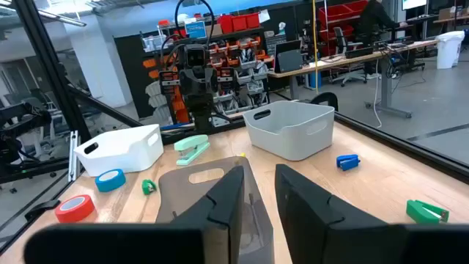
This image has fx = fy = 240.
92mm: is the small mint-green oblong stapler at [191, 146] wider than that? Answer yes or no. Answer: no
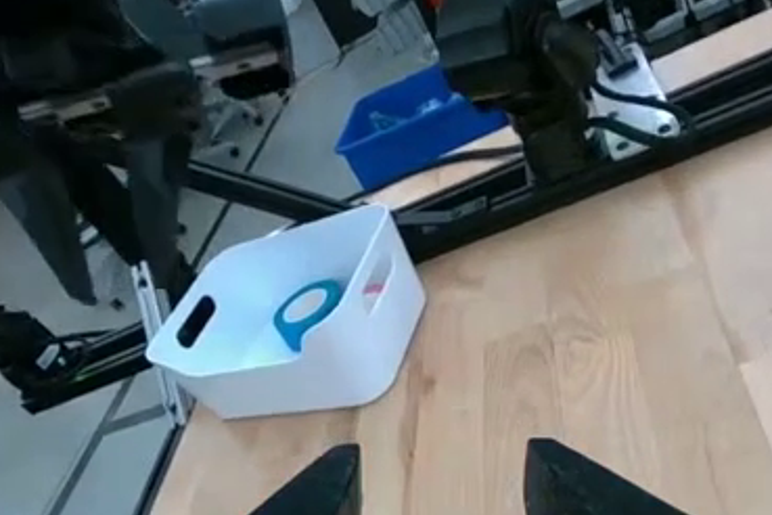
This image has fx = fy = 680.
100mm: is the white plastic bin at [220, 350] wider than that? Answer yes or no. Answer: yes
